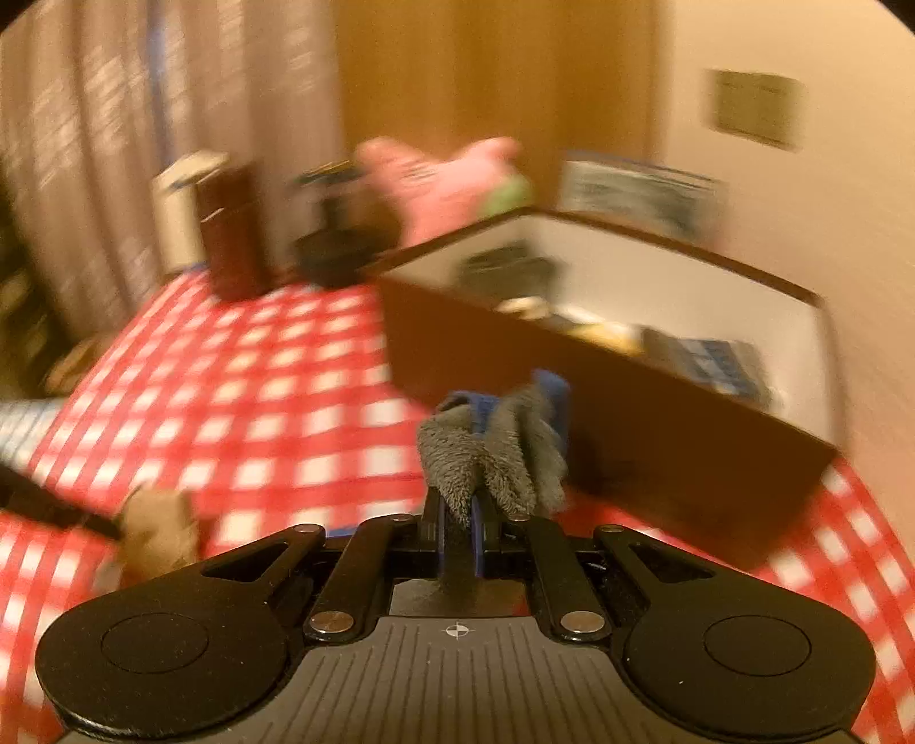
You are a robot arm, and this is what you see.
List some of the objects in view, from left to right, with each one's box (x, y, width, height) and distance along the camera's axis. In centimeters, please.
white container: [152, 151, 77, 123], 113.7 cm
brown box: [195, 164, 76, 138], 48.2 cm
pink starfish plush toy: [356, 137, 175, 110], 51.2 cm
brown box: [373, 209, 471, 359], 20.3 cm
dark folded cloth: [455, 240, 105, 62], 42.9 cm
yellow object: [567, 323, 76, 33], 36.0 cm
wall switch plate: [711, 70, 89, 79], 31.6 cm

